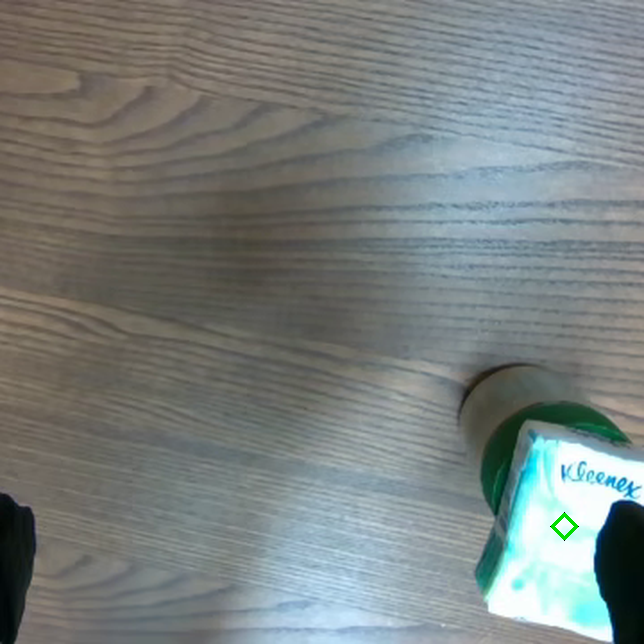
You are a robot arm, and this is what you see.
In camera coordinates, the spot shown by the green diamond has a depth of 21.7 cm.
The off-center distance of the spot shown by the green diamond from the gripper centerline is 9.8 cm to the right.
